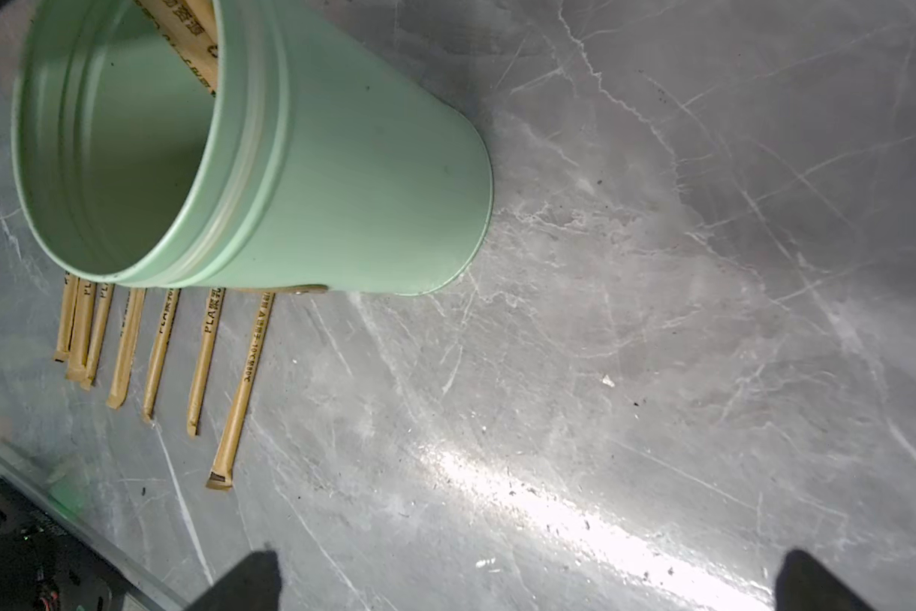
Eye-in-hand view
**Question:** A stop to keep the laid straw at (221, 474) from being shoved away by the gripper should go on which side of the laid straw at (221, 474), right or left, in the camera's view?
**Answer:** left

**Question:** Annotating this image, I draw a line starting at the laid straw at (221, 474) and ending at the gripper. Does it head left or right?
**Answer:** right

